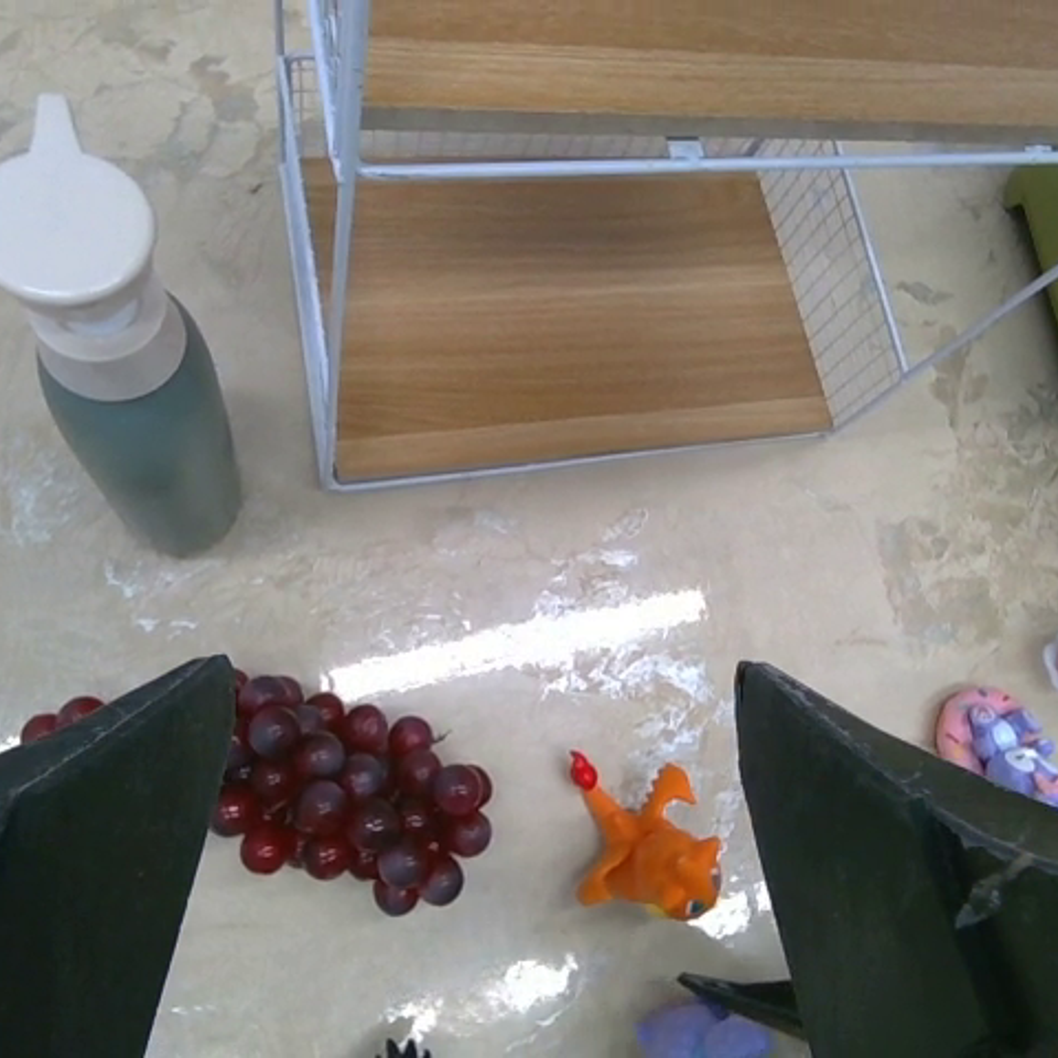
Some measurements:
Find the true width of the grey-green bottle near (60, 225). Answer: 5.0 cm
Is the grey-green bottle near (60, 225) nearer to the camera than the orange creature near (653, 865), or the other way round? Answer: the grey-green bottle
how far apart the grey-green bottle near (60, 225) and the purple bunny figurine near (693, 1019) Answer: 37.6 cm
